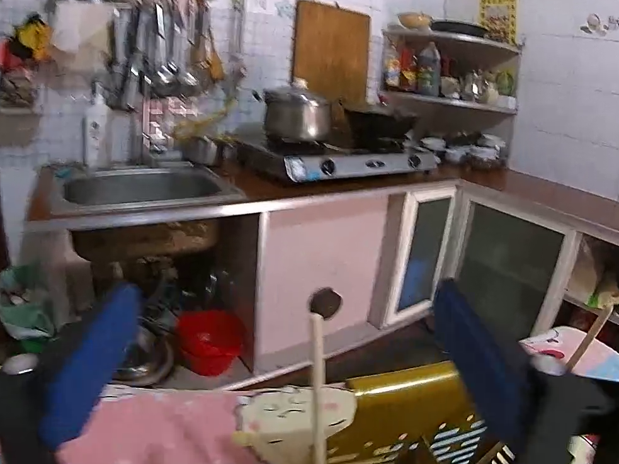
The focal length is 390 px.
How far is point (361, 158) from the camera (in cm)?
127.2
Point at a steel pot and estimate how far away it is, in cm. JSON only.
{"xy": [299, 114], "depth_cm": 124.1}
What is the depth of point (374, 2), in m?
1.77
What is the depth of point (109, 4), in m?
1.09
